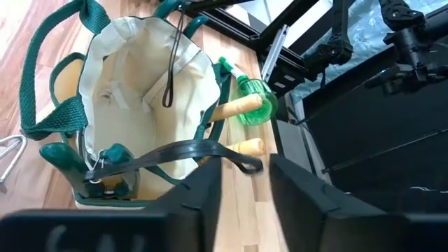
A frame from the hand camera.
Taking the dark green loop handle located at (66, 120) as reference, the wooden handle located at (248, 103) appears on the right side in the photo.
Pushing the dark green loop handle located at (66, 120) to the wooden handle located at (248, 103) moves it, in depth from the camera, farther
